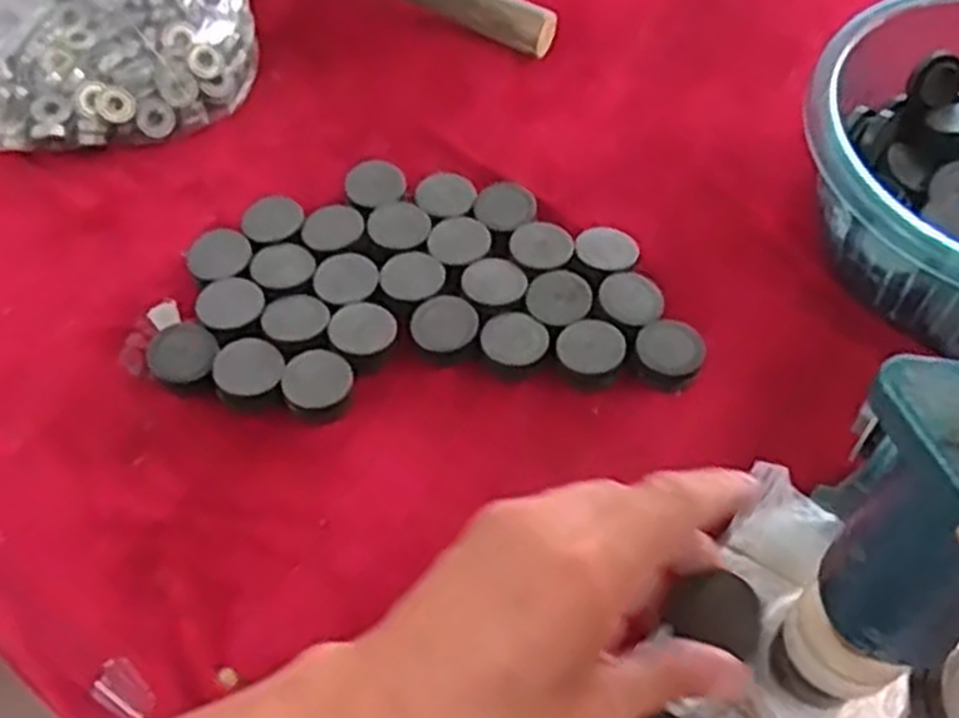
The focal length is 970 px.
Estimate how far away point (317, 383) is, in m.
0.453
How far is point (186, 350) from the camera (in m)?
0.457
